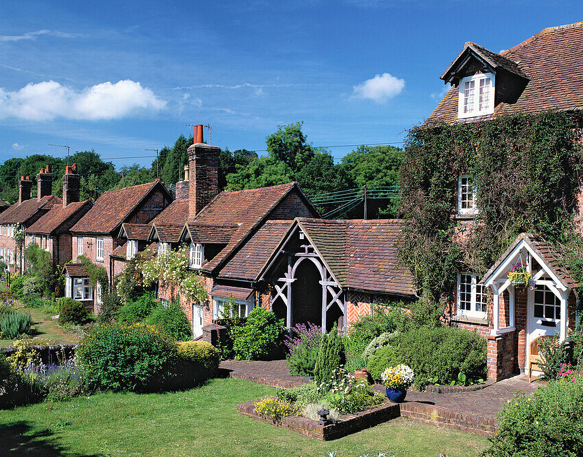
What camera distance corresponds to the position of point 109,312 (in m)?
28.3

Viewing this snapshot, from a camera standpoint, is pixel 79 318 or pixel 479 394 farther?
pixel 79 318

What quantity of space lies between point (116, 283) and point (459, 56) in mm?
23427

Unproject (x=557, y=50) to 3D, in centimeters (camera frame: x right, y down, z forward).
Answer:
(956, -642, 1801)

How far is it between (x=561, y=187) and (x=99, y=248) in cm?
3108

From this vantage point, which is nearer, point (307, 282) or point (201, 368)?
point (201, 368)

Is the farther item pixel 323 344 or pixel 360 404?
pixel 323 344

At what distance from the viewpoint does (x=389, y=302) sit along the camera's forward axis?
17582 mm

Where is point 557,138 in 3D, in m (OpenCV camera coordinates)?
(7.93, -2.68, 14.89)

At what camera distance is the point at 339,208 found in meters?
54.0

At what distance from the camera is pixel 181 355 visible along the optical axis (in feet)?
53.9

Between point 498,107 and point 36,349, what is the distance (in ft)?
61.2

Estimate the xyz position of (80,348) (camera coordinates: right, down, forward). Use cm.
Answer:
(-673, 382, 1529)

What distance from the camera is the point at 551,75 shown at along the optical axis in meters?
17.0

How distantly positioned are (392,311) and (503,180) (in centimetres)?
567

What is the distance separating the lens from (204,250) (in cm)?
2434

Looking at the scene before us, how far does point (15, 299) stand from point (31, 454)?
32747mm

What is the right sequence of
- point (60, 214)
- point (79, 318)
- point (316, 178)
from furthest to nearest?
point (316, 178) → point (60, 214) → point (79, 318)

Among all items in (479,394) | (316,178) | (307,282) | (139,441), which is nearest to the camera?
(139,441)

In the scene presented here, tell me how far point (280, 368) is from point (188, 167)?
18168 mm

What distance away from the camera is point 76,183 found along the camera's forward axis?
4785 centimetres

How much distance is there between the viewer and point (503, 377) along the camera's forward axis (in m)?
15.0

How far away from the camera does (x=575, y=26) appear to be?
18508 millimetres
